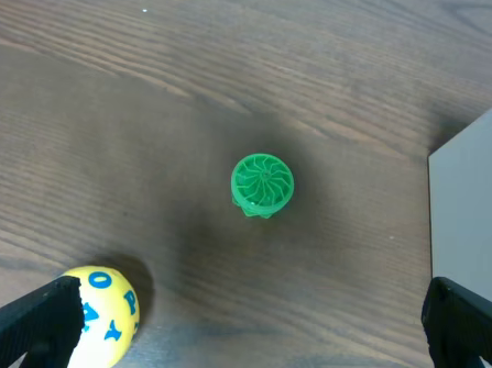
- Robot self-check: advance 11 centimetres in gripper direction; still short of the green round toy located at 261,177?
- Yes.
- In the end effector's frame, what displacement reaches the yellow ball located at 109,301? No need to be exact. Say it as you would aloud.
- Left: eight centimetres, down: nine centimetres, forward: eight centimetres.
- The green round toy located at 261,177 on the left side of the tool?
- No.
